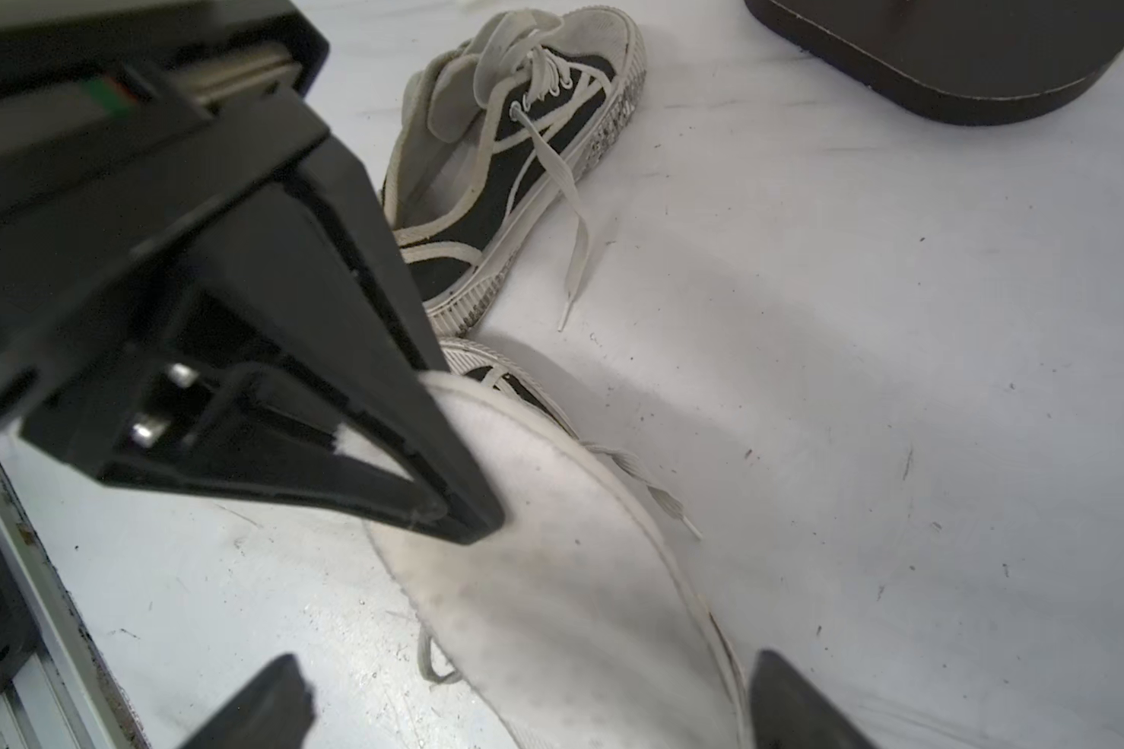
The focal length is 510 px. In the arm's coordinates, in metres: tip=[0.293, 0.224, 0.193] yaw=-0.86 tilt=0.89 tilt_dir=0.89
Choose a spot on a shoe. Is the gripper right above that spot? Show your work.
Shoe: at (519, 106)
Going straight down, the gripper lands at: (558, 670)
Error right in the picture ~ -0.023 m
Error up in the picture ~ 0.245 m
Picture right, in the arm's axes = (cos(yaw), sin(yaw)) = (cos(-0.86), sin(-0.86)) = (0.652, -0.758)
Picture up, in the arm's axes = (-sin(yaw), cos(yaw)) = (0.758, 0.652)
Move = error right * picture right + error up * picture up = -0.023 * (0.652, -0.758) + 0.245 * (0.758, 0.652) = (0.171, 0.177) m
Goal = tip + move = (0.293, 0.224) + (0.171, 0.177) = (0.464, 0.401) m
Length of the move = sqrt(0.171**2 + 0.177**2) = 0.246 m
Lined up (within 0.02 m)? 0.246 >= 0.02, so no
